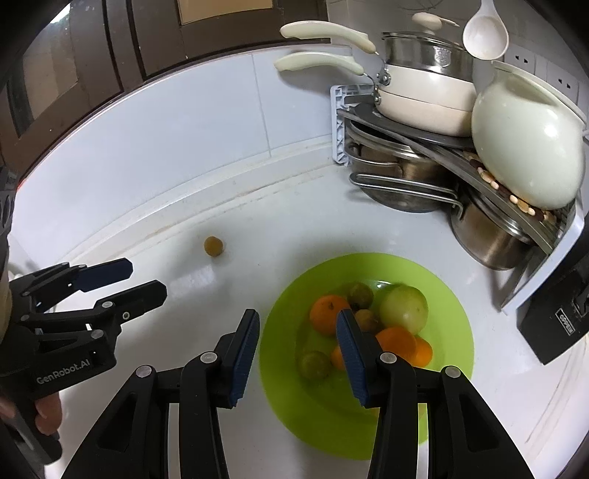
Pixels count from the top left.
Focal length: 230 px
Depth estimate for pixel (x=480, y=274), please.

240 millimeters

Depth estimate for pixel (x=377, y=137), please.

265 millimeters

Depth estimate for pixel (x=418, y=150), please.

229 millimeters

Depth estimate for pixel (x=330, y=108), please.

361 millimeters

Depth estimate for pixel (x=448, y=301), please.

207 millimeters

Depth estimate for pixel (x=396, y=140), please.

256 millimeters

How far into the scene is pixel (x=152, y=324), counting from the camera?

245 millimeters

